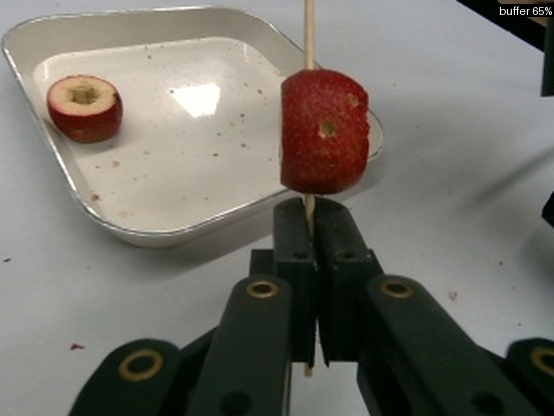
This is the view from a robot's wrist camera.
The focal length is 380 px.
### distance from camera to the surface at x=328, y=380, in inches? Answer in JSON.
{"value_in": 4.8}

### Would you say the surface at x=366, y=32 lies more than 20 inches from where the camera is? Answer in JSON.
{"value": false}

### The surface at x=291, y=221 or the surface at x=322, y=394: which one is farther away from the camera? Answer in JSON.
{"value": "surface at x=322, y=394"}

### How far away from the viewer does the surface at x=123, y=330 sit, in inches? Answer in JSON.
{"value_in": 4.7}

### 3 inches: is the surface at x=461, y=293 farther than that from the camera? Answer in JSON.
{"value": true}

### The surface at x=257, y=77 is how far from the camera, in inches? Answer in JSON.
{"value_in": 9.0}

